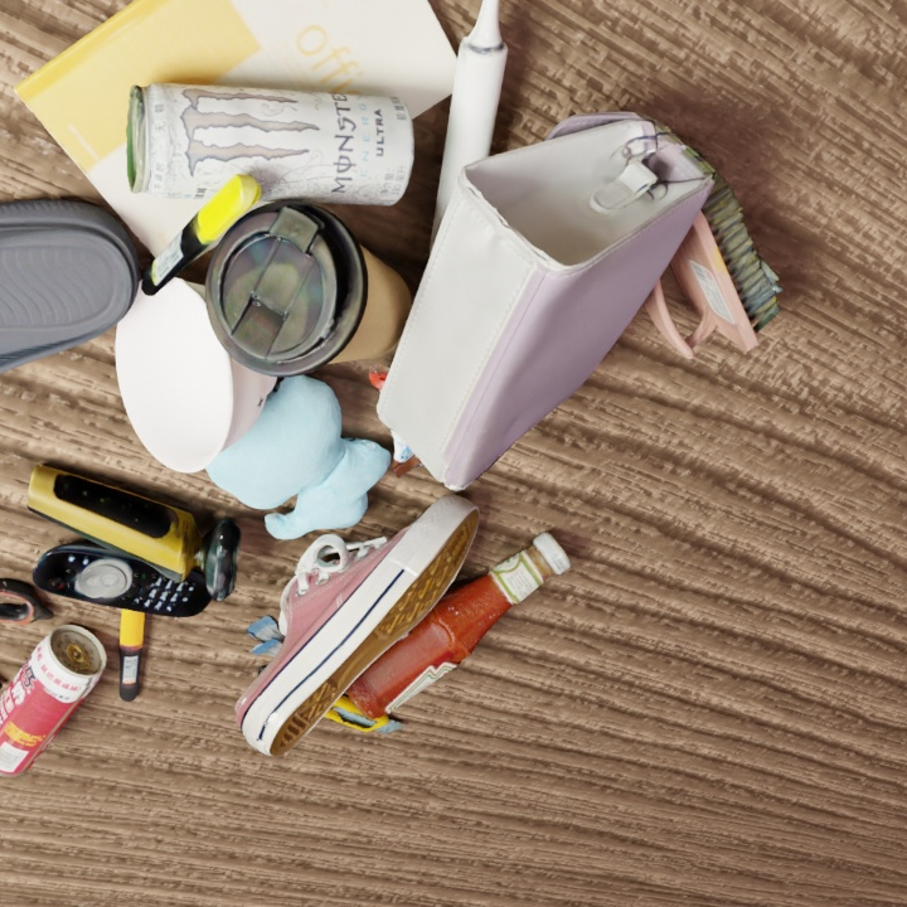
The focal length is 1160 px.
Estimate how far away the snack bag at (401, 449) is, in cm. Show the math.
Edges: (371, 370), (408, 473)
Actual size across the line of sight ≈ 7.5 cm
Size in pixels = √((408 - 371)² + (473 - 370)²) = 109 px
Distance from the camera = focal length · actual size / size in pixels = 1160 · 7.5 / 109 = 79.8 cm
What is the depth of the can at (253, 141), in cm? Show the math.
Edges: (127, 140), (412, 149)
Actual size across the line of sight ≈ 15.1 cm
Size in pixels = √((412 - 127)² + (149 - 140)²) = 285 px
Distance from the camera = focal length · actual size / size in pixels = 1160 · 15.1 / 285 = 61.5 cm
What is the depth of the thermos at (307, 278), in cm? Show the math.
Edges: (205, 292), (410, 292)
Actual size across the line of sight ≈ 11.6 cm
Size in pixels = 410 - 205 = 205 px
Distance from the camera = focal length · actual size / size in pixels = 1160 · 11.6 / 205 = 65.6 cm
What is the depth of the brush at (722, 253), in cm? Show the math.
Edges: (725, 181), (681, 356)
Actual size across the line of sight ≈ 11.3 cm
Size in pixels = √((725 - 681)² + (356 - 181)²) = 180 px
Distance from the camera = focal length · actual size / size in pixels = 1160 · 11.3 / 180 = 72.8 cm
